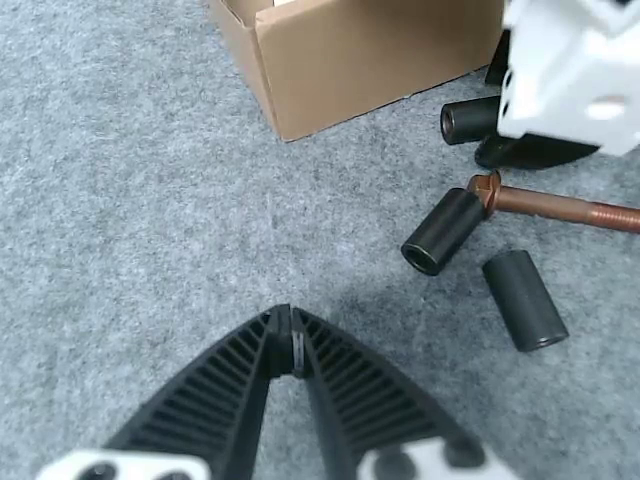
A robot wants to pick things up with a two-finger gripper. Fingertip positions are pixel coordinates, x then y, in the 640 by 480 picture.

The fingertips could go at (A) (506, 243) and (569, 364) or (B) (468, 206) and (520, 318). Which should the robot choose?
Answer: A

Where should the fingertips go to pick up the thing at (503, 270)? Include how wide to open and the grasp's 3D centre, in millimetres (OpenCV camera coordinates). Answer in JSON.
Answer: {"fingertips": [[468, 318], [567, 291]], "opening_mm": 40, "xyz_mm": [76, 25, 172]}

